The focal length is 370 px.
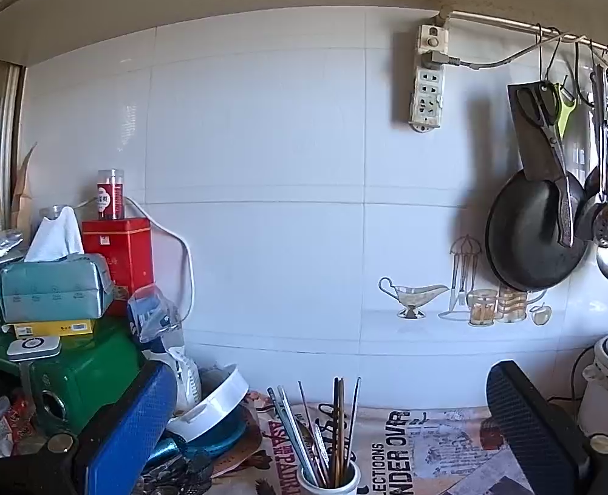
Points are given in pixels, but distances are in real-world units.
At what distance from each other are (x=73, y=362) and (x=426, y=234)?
0.64 metres

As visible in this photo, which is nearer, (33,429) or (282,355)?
(33,429)

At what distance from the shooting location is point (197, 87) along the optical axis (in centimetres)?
67.2

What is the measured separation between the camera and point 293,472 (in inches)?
23.17

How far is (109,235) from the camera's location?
0.65m

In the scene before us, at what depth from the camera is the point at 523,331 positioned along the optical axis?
65.7 centimetres

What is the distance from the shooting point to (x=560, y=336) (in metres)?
0.65

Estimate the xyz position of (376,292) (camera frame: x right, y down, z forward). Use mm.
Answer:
(135, 84, 686)

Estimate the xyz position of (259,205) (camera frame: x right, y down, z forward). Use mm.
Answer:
(-84, -79, 690)

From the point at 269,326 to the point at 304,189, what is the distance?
0.899ft

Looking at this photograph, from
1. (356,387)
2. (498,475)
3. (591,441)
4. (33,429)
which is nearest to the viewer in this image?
(591,441)

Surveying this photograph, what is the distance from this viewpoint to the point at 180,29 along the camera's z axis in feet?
2.16

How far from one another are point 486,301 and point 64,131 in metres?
1.00

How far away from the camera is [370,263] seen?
2.228ft

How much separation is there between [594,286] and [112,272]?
99.0cm

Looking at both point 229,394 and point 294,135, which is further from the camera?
point 294,135

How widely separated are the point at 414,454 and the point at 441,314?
11.15 inches

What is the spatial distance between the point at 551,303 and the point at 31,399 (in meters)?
0.97

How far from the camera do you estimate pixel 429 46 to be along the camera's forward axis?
56.1 cm

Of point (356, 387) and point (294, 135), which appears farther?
point (356, 387)

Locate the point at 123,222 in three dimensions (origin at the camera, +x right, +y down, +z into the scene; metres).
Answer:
(-0.338, -0.048, 0.641)

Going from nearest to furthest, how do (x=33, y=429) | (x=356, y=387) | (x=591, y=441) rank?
(x=591, y=441) → (x=33, y=429) → (x=356, y=387)

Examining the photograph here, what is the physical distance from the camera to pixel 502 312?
65.8 cm
